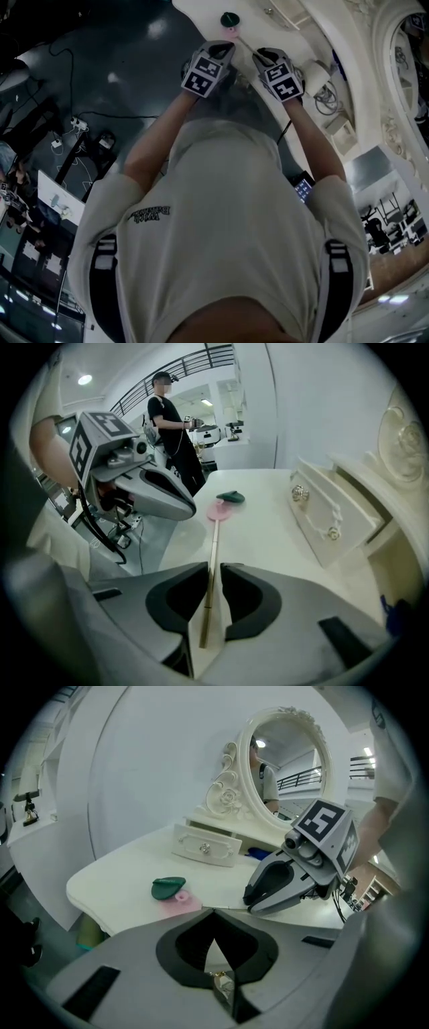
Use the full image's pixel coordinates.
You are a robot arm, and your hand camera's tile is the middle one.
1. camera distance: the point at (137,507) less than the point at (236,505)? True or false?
true
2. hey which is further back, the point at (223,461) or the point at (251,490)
the point at (223,461)
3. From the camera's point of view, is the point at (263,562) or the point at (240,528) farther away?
the point at (240,528)
